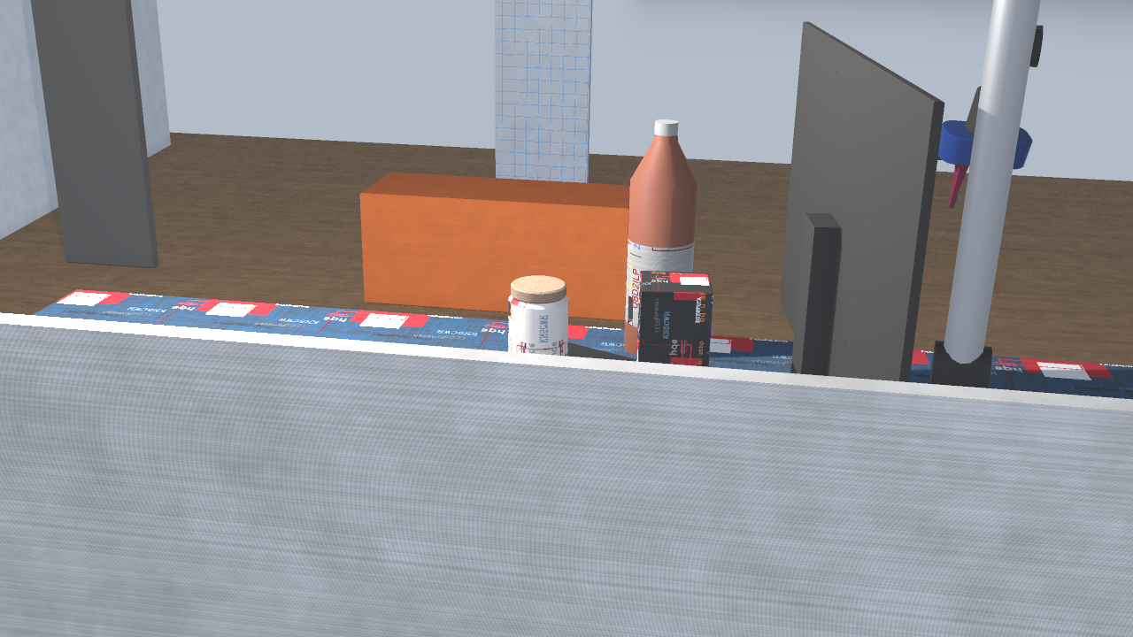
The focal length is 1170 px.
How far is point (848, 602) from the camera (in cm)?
80.5
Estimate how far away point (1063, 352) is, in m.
3.384
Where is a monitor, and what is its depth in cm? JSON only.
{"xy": [863, 211], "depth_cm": 105.7}
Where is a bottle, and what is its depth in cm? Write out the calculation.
Location: (658, 218)
Edges: (629, 236), (694, 239)
Apparent span = √((694 − 629)² + (239 − 236)²) = 65 px
Actual span ≈ 8.5 cm
Distance = focal length × actual span ÷ apparent span = 1170 × 8.5 ÷ 65 = 153.0 cm
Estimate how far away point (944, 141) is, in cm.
165.1
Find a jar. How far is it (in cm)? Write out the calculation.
Location: (538, 316)
Edges: (508, 315), (567, 315)
Apparent span = 567 − 508 = 59 px
Actual span ≈ 7.2 cm
Distance = focal length × actual span ÷ apparent span = 1170 × 7.2 ÷ 59 = 142.8 cm
